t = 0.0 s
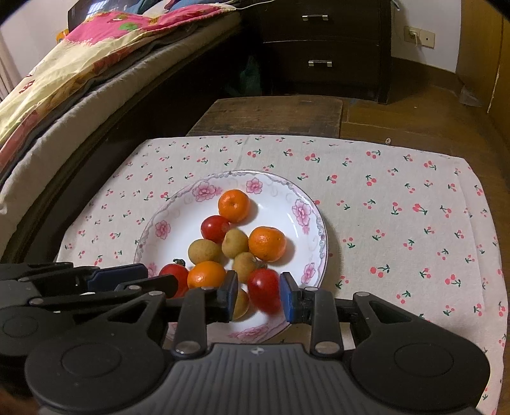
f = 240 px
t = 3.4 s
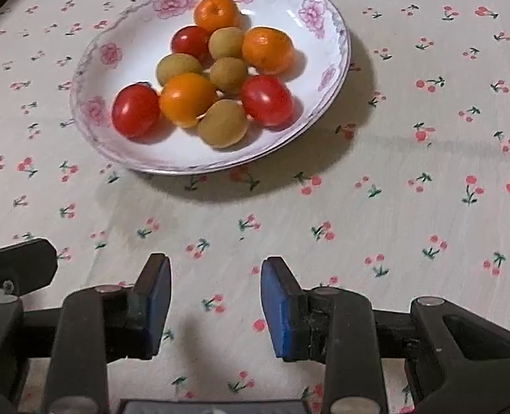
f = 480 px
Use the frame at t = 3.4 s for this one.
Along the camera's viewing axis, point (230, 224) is 0.270 m out.
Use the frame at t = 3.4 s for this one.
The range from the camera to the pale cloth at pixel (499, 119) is 0.268 m.
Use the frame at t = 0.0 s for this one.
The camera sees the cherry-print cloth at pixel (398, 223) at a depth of 0.216 m.
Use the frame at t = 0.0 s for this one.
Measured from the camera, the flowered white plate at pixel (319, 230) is 0.198 m away.
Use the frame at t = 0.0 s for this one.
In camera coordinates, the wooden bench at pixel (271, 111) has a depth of 0.407 m.
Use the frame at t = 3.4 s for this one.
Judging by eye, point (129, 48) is 0.336 m from the camera.
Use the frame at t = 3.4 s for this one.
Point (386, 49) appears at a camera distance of 0.314 m.
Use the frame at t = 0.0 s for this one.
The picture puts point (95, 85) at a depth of 0.319 m.
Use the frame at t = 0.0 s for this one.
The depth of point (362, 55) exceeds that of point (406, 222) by 0.447 m.
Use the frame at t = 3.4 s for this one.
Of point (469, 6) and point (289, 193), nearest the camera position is point (289, 193).
